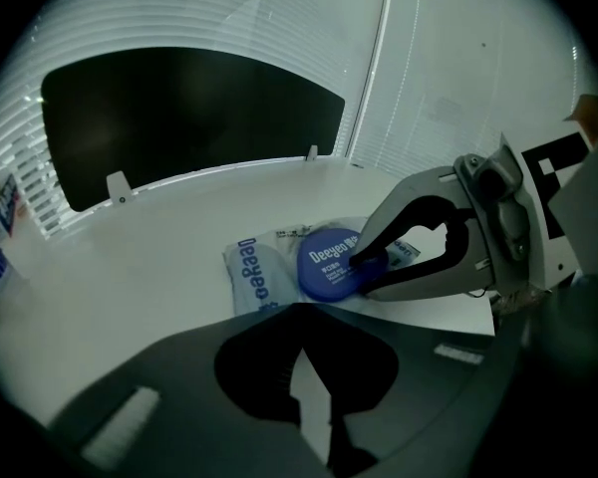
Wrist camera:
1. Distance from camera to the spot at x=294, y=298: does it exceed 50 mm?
yes
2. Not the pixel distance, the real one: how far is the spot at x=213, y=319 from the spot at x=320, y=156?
593 mm
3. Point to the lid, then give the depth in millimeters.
x=327, y=269, 127 mm
